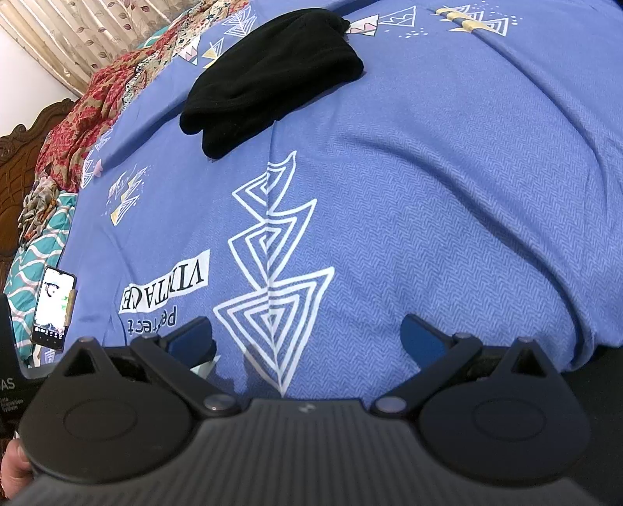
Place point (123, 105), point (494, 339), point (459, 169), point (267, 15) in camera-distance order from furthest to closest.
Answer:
1. point (123, 105)
2. point (267, 15)
3. point (459, 169)
4. point (494, 339)

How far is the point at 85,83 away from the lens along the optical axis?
100.1cm

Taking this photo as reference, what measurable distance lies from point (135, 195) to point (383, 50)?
416mm

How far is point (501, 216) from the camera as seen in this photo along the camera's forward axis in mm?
118

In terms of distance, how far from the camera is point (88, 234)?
50.4 cm

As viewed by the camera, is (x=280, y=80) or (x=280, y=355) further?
(x=280, y=80)

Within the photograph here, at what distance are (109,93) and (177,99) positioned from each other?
1.597 feet

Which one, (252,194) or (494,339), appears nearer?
(494,339)

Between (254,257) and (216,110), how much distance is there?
0.18 meters

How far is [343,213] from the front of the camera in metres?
0.18

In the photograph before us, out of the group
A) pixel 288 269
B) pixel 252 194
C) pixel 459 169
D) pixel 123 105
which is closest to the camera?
pixel 459 169

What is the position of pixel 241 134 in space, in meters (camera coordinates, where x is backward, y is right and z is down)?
(-0.302, -0.074, -0.133)

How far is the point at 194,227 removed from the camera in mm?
273

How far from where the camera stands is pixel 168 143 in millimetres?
455

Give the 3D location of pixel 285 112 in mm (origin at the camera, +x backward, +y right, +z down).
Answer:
(-284, -23, -150)

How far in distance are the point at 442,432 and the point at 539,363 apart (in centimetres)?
4.7

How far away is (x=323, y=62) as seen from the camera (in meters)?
0.23

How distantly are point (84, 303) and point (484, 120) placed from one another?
1.767 feet

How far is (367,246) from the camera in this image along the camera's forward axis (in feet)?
0.53

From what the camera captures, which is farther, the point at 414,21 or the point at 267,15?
the point at 267,15

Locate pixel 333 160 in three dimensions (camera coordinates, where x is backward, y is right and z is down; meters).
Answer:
(-0.201, 0.019, -0.067)

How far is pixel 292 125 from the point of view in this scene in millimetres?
264

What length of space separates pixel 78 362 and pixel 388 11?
51.0 cm
